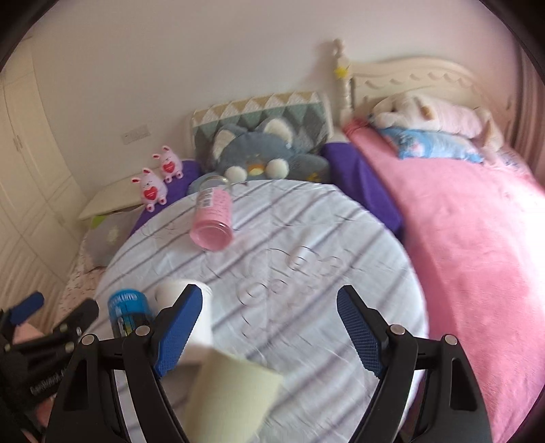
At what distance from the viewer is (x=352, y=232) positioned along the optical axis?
0.309 m

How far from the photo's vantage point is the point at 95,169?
4.119 ft

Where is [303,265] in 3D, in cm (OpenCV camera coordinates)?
(4.9, 4.5, 28.5)

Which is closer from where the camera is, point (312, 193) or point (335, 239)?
point (335, 239)

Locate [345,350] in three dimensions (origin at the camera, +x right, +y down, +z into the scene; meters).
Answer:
(0.085, 0.129, 0.193)

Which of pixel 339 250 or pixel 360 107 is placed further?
pixel 360 107

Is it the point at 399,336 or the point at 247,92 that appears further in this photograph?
the point at 247,92

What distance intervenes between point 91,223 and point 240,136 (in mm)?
1117

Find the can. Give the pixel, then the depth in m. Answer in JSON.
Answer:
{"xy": [127, 312], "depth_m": 0.204}

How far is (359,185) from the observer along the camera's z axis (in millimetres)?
615

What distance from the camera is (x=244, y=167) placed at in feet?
2.818

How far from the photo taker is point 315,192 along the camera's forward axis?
15.44 inches

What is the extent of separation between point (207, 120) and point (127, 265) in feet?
2.810

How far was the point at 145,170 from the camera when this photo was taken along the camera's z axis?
675mm

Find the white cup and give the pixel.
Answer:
(201, 320)

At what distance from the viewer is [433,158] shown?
69.4cm

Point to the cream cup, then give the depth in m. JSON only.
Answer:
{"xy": [235, 395], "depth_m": 0.130}

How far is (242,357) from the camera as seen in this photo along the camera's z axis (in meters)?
0.208

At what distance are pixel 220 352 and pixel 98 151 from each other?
178.2 centimetres

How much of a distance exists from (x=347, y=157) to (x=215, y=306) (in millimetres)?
742
